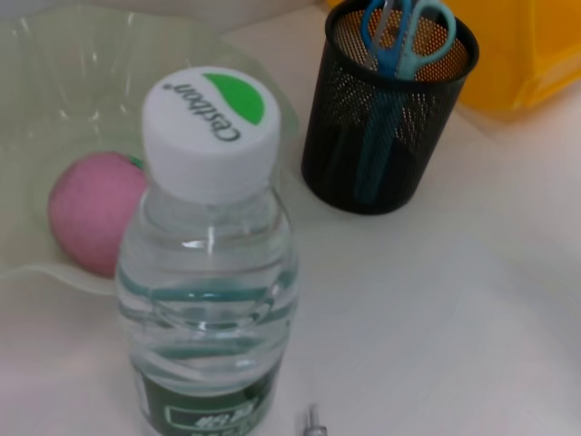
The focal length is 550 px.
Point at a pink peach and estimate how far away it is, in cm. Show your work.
Location: (90, 223)
Edge pixels: (72, 259), (111, 151)
Apparent size = √((111 − 72)² + (259 − 151)²) = 115 px
True size ≈ 5.7 cm
Distance from the camera = focal length × true size / apparent size = 550 × 5.7 / 115 = 27.3 cm
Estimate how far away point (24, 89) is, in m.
0.347
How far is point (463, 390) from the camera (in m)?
0.282
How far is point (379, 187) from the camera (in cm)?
33.5
